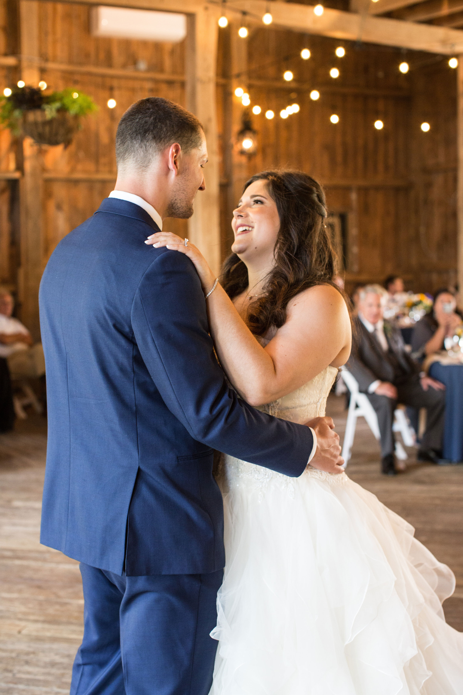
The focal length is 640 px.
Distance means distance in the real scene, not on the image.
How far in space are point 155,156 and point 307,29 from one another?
230 inches

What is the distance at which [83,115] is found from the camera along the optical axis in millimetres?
6598

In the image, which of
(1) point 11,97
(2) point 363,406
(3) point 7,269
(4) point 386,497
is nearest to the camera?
(4) point 386,497

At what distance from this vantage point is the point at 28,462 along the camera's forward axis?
5.30 meters

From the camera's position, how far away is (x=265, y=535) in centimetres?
167

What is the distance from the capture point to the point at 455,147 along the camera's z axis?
10.7 meters

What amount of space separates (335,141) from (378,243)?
1900 mm

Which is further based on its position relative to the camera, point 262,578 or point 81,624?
point 81,624

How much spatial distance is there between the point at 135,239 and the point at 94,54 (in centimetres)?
895

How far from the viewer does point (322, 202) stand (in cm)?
196

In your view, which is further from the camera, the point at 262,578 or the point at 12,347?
the point at 12,347

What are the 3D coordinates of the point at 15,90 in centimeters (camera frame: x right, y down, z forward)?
(-216, -257, 640)

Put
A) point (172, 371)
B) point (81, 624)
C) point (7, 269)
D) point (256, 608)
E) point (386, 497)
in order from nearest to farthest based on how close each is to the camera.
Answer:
point (172, 371) → point (256, 608) → point (81, 624) → point (386, 497) → point (7, 269)

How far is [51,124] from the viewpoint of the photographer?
257 inches

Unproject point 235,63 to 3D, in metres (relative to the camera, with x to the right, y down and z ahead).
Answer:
(0.05, -4.31, 9.70)

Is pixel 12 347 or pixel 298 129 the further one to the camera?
pixel 298 129

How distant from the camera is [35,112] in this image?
646 cm

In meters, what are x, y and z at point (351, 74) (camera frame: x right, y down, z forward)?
(2.02, -4.59, 10.75)

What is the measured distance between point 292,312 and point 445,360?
3.79 m

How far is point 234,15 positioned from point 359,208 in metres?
5.69

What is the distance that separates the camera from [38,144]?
22.4 ft

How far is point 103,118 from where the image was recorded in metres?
9.14

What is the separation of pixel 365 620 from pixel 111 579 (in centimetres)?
65
